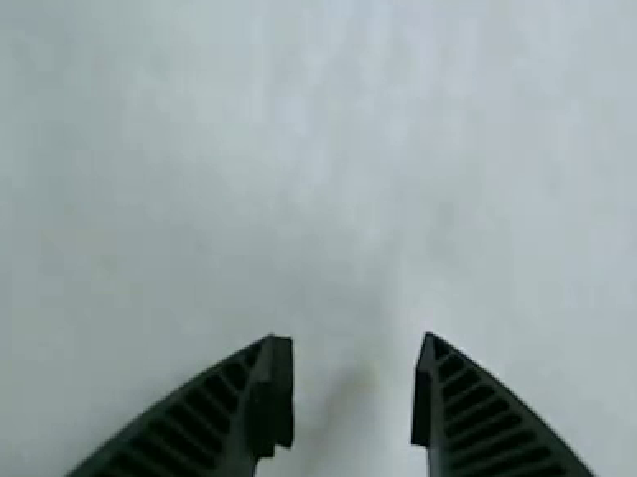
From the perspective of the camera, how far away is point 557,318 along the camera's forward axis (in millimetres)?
138

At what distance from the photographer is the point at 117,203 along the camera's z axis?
0.16m

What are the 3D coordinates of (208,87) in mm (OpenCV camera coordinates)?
(-23, -31, 156)

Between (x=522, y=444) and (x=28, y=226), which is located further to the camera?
(x=28, y=226)

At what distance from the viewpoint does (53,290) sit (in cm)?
15.9

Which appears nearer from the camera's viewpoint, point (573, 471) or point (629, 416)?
point (573, 471)

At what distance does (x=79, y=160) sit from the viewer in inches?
6.32

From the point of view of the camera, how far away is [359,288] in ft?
0.48

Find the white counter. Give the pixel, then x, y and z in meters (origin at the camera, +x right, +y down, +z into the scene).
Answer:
(330, 60), at (0.002, -0.036, 0.152)

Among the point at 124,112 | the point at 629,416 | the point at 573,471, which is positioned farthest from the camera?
the point at 124,112

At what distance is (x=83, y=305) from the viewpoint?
15.7cm

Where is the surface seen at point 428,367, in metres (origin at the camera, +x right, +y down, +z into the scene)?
(0.018, 0.021, 0.118)

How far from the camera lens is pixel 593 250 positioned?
0.454ft

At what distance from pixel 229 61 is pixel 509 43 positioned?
0.06 metres

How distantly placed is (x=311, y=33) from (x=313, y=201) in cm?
3.5

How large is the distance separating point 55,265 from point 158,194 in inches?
1.07

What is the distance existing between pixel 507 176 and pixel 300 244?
4.3 centimetres

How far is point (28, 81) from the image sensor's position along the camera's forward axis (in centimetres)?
16.5
